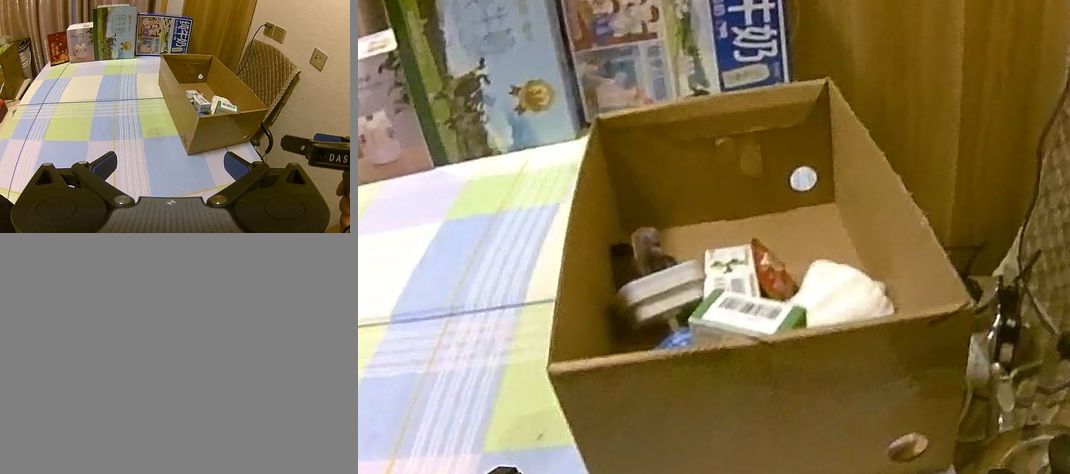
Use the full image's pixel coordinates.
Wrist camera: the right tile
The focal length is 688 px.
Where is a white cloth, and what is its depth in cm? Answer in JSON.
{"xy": [844, 292], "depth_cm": 47.5}
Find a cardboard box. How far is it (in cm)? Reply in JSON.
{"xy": [755, 409], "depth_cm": 34.8}
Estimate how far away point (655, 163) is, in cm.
61.2
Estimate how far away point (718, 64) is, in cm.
82.9
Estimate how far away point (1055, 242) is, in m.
0.960
